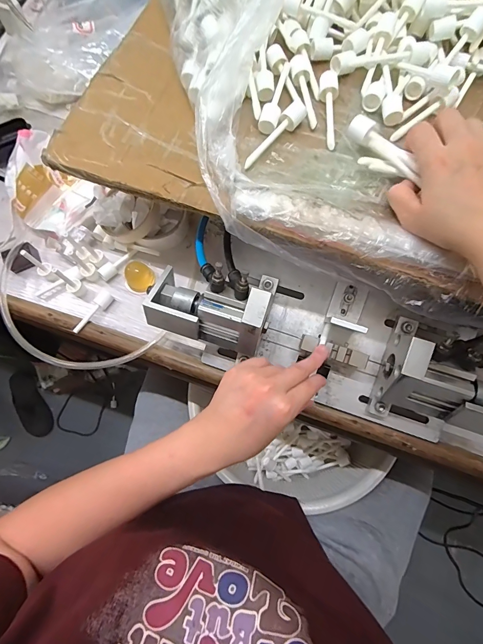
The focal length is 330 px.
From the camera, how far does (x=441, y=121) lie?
275 millimetres

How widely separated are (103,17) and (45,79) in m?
0.140

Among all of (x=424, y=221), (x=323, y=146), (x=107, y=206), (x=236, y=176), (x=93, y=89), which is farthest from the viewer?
(x=107, y=206)

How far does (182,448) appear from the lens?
292 millimetres

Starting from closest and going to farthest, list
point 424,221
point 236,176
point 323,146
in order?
point 424,221
point 236,176
point 323,146

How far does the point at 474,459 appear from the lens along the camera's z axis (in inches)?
14.55

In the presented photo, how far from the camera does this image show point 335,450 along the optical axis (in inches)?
24.52

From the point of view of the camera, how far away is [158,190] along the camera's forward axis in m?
0.324

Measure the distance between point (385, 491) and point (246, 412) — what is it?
39.6cm

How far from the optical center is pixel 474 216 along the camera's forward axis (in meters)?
0.234

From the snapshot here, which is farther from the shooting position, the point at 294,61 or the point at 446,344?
the point at 294,61

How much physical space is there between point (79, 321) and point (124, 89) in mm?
274

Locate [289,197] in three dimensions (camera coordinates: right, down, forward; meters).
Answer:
(0.043, -0.111, 0.298)

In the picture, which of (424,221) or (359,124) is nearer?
(424,221)

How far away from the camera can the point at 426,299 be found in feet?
0.959

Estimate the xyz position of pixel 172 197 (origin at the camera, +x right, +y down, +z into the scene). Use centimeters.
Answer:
(-6.7, -12.0, 32.3)

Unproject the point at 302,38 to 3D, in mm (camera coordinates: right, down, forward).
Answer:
(65, -305, 359)

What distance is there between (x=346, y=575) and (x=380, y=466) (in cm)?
16.3

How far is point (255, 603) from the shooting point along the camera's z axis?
221 millimetres

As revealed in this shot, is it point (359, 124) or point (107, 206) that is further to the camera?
point (107, 206)

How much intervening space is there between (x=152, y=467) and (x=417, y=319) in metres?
0.308

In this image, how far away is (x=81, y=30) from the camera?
489mm

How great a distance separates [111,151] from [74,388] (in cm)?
96.3
